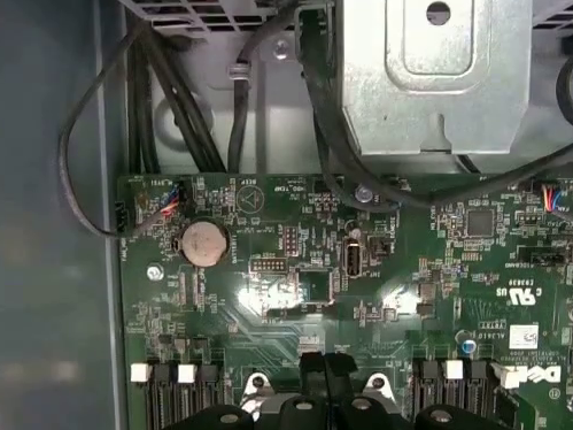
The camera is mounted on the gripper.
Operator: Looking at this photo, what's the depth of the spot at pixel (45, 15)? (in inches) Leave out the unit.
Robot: 6.0
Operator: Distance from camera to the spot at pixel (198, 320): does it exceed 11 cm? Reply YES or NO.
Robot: YES
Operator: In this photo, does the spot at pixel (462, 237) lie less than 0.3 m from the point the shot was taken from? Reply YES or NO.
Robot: YES
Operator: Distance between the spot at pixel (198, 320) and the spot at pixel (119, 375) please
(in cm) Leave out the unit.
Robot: 4.4
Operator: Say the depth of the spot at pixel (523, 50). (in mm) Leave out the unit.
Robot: 112
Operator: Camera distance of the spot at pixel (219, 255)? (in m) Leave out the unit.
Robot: 0.201
